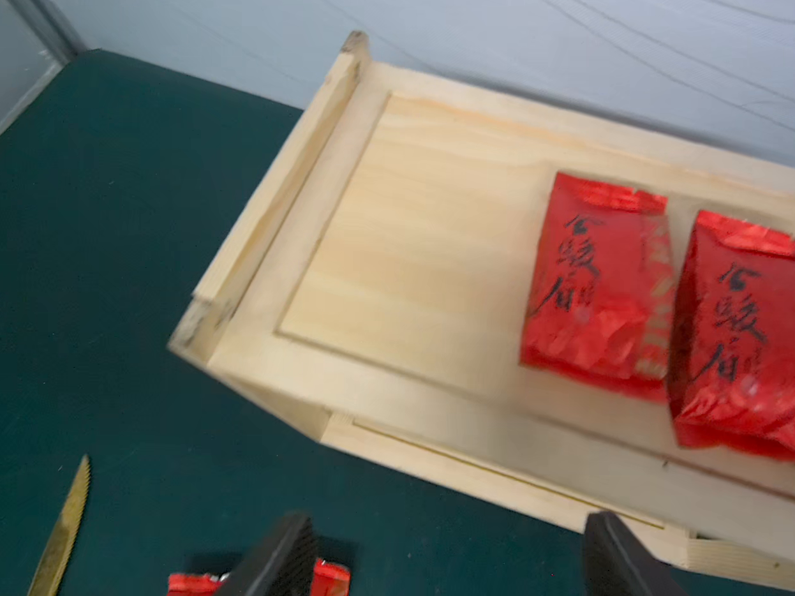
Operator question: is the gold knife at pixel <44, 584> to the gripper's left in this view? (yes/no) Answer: Yes
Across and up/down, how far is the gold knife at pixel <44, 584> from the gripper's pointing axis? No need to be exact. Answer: Left: 0.29 meters, then down: 0.23 meters
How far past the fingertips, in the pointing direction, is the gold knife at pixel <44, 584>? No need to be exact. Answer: 0.13 meters
